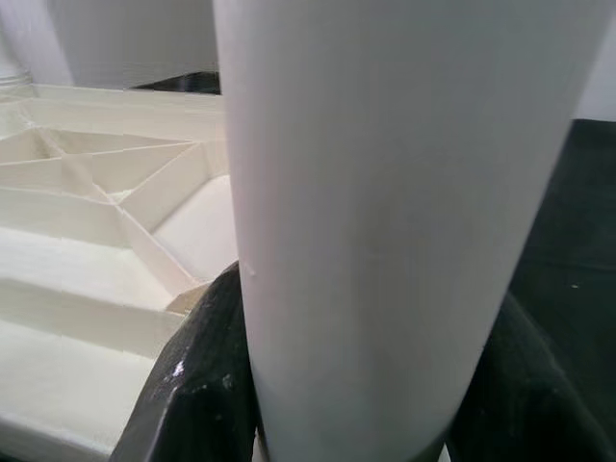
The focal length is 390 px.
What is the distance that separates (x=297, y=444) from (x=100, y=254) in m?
0.201

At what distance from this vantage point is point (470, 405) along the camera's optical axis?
6.1 cm

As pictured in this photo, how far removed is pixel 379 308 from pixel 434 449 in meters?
0.031

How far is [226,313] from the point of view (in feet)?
0.213

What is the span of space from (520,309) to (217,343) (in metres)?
0.050

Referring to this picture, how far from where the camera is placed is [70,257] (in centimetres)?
22.0

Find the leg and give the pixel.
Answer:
(385, 213)

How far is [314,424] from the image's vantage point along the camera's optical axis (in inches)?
2.29

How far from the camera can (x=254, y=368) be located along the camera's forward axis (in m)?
0.060

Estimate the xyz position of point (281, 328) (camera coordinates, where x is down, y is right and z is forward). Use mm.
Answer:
(14, -4, 53)

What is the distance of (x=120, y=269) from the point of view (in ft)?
0.690

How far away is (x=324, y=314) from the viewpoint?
5.0 cm

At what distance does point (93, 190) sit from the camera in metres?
0.278

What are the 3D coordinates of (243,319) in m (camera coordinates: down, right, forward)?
(0.015, -0.011, 0.065)

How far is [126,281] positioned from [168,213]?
0.083m
